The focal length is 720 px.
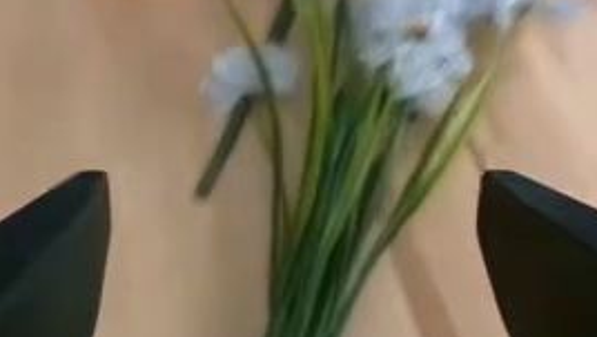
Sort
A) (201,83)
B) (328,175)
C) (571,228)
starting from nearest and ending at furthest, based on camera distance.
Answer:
(571,228)
(328,175)
(201,83)

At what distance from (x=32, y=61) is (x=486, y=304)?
189 millimetres

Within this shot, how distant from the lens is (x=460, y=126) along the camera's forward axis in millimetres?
281

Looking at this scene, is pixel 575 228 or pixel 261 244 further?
pixel 261 244

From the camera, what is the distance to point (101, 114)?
268 mm

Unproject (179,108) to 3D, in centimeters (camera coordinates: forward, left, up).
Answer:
(27.2, 4.6, 2.3)

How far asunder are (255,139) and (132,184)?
4.8cm

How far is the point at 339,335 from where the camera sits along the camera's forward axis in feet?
0.780

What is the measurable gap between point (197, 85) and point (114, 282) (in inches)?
3.20

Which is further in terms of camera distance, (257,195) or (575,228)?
(257,195)

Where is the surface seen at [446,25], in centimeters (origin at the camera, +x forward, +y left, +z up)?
(27.2, -5.5, 5.4)

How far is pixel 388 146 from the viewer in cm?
26.3

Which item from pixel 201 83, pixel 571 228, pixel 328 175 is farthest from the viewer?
pixel 201 83

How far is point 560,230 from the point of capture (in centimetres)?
8.8

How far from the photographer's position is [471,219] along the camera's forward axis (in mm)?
266

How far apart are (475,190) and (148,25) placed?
142mm

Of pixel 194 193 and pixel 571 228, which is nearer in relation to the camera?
pixel 571 228

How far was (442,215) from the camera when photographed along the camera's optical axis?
0.266m

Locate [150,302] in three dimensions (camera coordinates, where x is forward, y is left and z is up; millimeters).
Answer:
(240, 49, -43)

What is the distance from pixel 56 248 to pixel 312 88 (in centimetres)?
20.8

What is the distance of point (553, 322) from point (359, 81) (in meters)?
0.171

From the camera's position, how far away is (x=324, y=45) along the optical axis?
0.265 metres

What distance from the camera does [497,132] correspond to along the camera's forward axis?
0.284 meters
